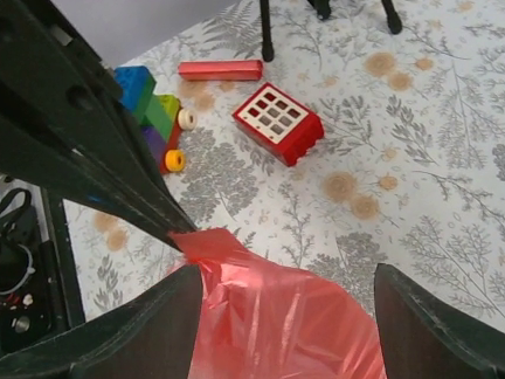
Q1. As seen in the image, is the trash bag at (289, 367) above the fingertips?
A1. No.

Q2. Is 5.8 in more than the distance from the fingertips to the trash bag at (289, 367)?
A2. Yes.

